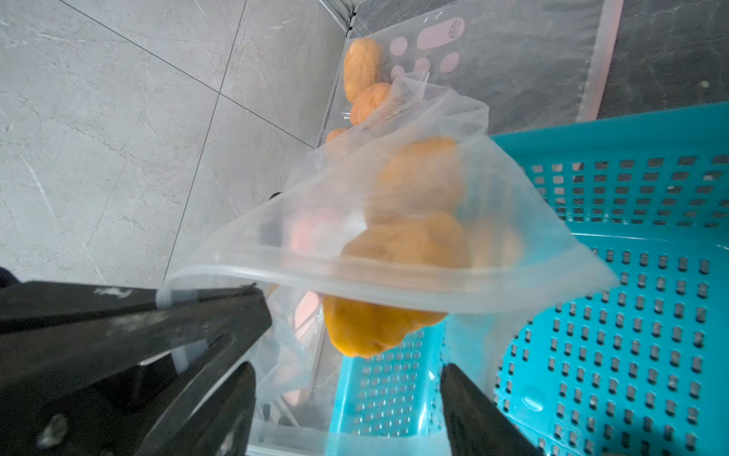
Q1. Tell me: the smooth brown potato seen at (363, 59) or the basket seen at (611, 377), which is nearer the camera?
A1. The basket

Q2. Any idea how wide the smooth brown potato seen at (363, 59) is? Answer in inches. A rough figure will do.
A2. 2 in

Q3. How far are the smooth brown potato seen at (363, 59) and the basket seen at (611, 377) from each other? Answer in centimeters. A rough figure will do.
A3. 43 cm

